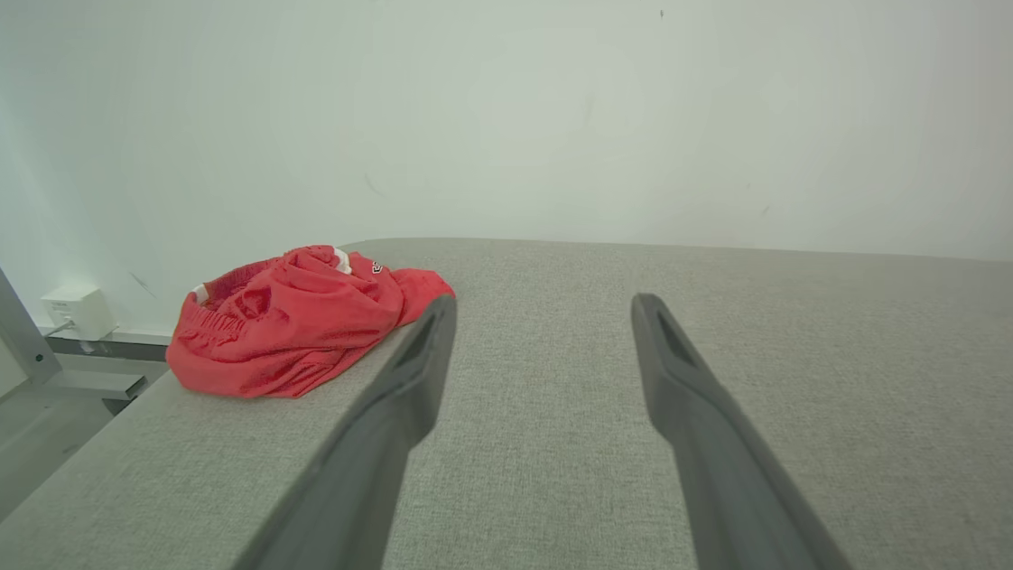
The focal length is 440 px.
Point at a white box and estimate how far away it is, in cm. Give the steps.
Position in the image: (77, 309)
Opposite edges: (66, 285), (93, 339)
Apparent size = sqrt((93 - 66)**2 + (339 - 285)**2) = 60 px
True size ~ 11.1 cm
Distance = focal length * true size / apparent size = 440 * 11.1 / 60 = 81.4 cm
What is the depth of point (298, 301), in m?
0.282
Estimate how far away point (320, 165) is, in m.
0.655
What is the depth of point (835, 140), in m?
0.589
